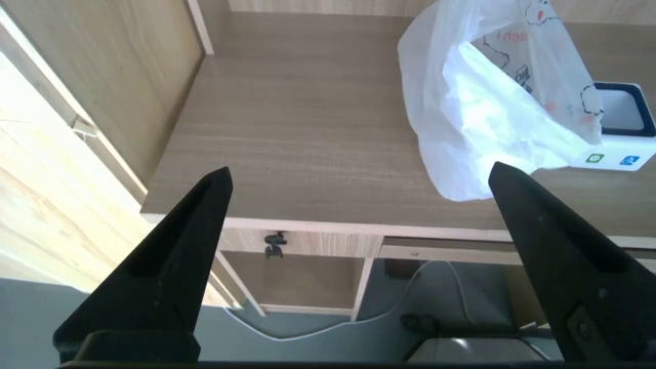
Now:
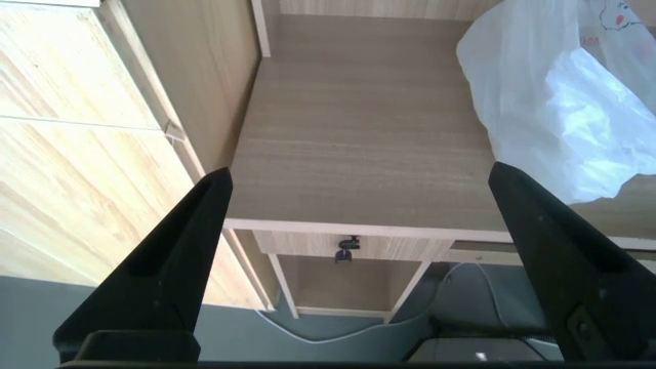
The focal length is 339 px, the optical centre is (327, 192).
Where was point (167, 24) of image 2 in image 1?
[64, 19]
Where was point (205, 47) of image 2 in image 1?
[123, 44]
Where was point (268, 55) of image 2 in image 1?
[211, 52]
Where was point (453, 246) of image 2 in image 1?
[384, 242]
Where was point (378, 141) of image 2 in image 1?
[309, 137]
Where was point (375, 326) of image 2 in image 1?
[342, 324]
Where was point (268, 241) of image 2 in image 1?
hidden
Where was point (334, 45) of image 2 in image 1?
[280, 42]
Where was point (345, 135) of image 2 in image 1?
[277, 131]
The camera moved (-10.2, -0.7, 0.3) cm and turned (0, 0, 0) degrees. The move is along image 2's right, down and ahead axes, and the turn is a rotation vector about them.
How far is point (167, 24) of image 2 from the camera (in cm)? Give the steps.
Same point in image 1: (64, 19)
Lens distortion: small
Without the rotation = (64, 19) rotated by (0, 0, 0) degrees = (64, 19)
Shift in x = 64 - 167 = -103 px
Pixels from centre = 64 - 327 = -263 px
Depth = (focal length × move right - pixels from centre × move ahead) / shift = (339 × (-10.2) - (-263) × 0.3) / (-103) = (-3457.8 - (-78.9)) / (-103) = -3378.9 / (-103) = 32.8 cm
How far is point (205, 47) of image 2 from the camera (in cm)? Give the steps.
Same point in image 1: (123, 44)
Lens distortion: small
Without the rotation = (123, 44) rotated by (0, 0, 0) degrees = (123, 44)
Shift in x = 123 - 205 = -82 px
Pixels from centre = 123 - 327 = -204 px
Depth = (focal length × move right - pixels from centre × move ahead) / shift = (339 × (-10.2) - (-204) × 0.3) / (-82) = (-3457.8 - (-61.2)) / (-82) = -3396.6 / (-82) = 41.4 cm
